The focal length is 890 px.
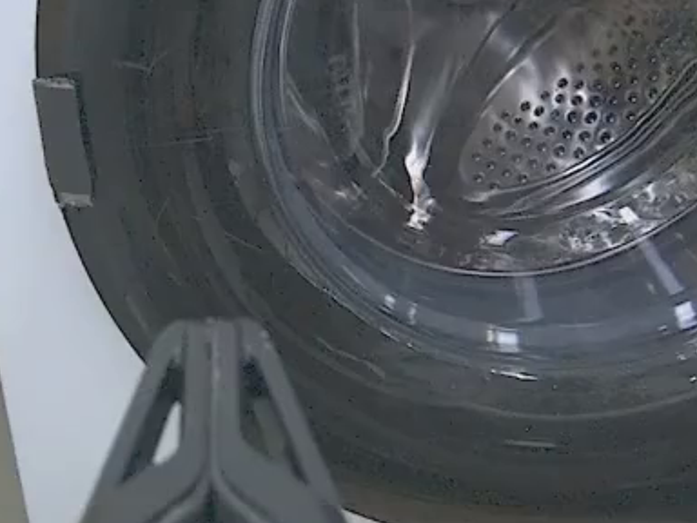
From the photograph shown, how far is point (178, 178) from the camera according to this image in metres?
0.425

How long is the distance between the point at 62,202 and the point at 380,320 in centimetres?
18.7

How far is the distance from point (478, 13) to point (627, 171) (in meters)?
0.124

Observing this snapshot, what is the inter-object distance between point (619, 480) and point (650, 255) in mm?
126

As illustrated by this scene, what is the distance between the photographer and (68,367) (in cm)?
49.6

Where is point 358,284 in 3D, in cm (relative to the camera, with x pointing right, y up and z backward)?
(0.3, -1.3, -50.0)

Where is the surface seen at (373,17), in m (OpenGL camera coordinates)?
(0.010, 0.123, -0.456)

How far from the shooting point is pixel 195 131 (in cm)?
42.3

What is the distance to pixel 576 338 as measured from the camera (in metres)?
0.512

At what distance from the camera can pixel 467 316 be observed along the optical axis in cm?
51.8

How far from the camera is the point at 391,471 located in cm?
48.5

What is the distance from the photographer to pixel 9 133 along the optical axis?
1.411 feet

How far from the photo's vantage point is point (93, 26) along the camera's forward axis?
0.382m

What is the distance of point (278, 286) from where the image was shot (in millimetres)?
468

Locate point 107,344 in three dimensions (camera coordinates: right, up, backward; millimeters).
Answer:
(-137, -47, -489)

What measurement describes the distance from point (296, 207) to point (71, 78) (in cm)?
14.2
